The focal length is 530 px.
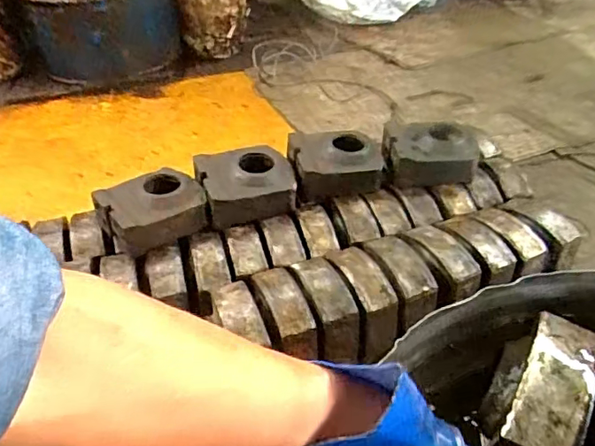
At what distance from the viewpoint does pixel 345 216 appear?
1078 mm

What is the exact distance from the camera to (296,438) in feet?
1.133

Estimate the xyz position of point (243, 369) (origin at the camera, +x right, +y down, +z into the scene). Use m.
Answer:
(-0.033, 0.090, 0.328)

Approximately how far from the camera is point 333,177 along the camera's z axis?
113.1 centimetres

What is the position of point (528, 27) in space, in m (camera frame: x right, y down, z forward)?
(1.116, -0.945, 2.576)

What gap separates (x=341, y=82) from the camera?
2.165m

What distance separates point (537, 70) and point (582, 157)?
58.6 centimetres

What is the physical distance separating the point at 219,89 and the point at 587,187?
4.505ft

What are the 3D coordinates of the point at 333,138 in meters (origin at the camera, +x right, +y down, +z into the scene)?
(0.078, -0.183, 1.152)

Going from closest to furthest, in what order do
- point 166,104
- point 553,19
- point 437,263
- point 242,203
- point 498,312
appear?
point 498,312, point 437,263, point 242,203, point 166,104, point 553,19

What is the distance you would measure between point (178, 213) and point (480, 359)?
64.6 cm

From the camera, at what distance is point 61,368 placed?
0.260m

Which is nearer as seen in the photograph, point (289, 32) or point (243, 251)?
point (243, 251)

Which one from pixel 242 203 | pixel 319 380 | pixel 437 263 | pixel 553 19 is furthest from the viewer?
pixel 553 19

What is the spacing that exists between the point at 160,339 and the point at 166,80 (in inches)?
77.37

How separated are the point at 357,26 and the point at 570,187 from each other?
1.501 metres

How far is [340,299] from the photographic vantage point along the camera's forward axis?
905mm

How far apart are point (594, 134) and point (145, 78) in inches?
64.32

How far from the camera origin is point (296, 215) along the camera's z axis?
3.601 feet

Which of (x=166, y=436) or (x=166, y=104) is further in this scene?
(x=166, y=104)

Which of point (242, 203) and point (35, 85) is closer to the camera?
point (242, 203)

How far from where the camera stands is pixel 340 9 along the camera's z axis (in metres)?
2.541

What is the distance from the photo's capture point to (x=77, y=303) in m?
0.277
